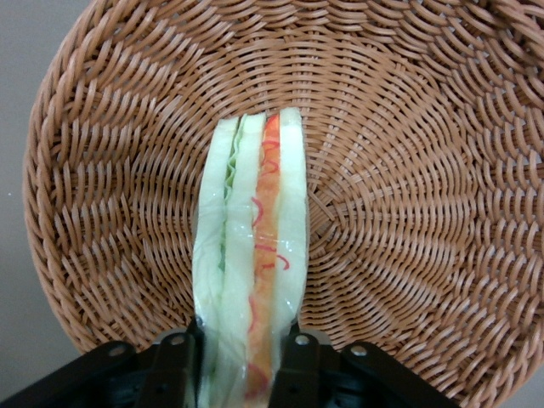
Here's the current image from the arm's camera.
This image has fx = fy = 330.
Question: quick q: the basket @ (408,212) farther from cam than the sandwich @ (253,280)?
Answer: yep

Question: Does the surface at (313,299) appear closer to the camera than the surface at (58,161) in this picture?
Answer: nope

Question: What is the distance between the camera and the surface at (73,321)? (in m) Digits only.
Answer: 0.183

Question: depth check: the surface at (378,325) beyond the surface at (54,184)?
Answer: yep

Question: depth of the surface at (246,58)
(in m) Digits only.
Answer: 0.188

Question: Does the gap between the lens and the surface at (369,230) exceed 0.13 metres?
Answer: yep

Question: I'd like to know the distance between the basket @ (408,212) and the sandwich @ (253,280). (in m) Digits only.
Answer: 0.116

